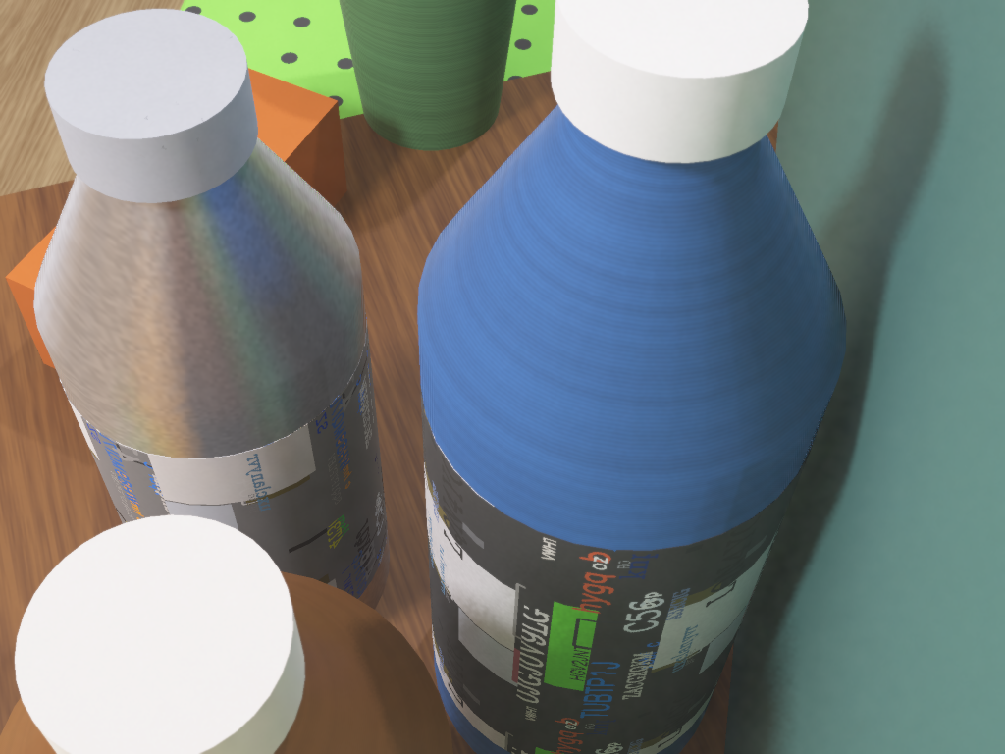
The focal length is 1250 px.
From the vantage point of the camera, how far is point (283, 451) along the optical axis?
0.748ft

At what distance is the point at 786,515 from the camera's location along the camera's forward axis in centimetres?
25.2

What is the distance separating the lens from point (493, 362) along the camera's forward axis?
17.7 centimetres

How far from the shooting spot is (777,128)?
1.356 ft

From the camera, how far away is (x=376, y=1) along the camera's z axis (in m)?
0.354

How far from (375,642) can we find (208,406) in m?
0.056

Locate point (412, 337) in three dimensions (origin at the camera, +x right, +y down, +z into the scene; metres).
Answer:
(-0.026, -0.011, 0.357)

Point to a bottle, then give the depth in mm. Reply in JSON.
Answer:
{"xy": [621, 382], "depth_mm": 169}

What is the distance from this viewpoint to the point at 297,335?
213mm

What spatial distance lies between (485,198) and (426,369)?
0.028m

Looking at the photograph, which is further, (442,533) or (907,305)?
(442,533)

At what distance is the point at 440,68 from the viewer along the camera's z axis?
0.372 metres

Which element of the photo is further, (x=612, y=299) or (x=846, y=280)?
(x=846, y=280)

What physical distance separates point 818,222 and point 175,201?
0.147m

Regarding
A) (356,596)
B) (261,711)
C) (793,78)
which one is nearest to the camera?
(261,711)

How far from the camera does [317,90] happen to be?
0.420 meters

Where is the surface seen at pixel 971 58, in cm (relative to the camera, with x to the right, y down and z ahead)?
(6.0, -4.1, 16.0)
